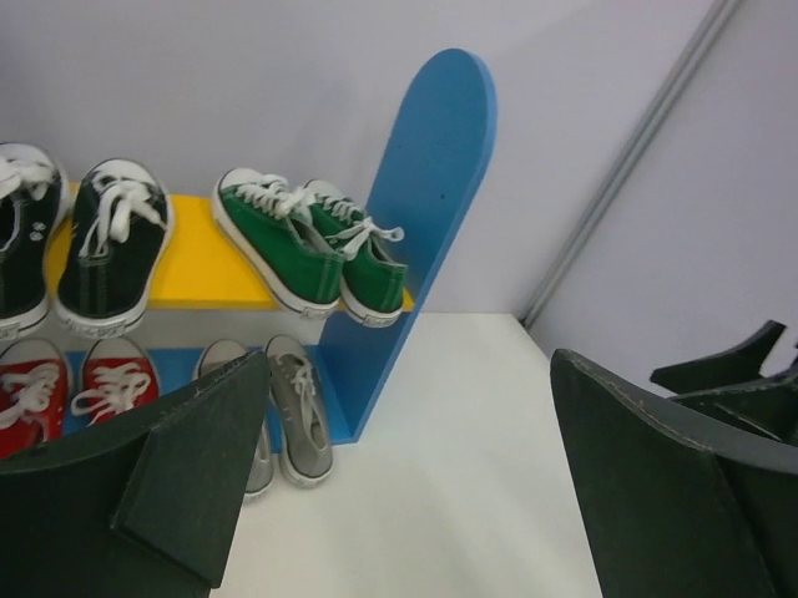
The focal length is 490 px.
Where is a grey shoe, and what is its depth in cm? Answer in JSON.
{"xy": [306, 457], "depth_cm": 62.5}
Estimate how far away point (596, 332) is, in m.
1.067
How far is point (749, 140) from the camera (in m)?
0.815
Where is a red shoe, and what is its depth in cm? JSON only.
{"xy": [34, 373], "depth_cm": 57.0}
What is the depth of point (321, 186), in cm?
64.6
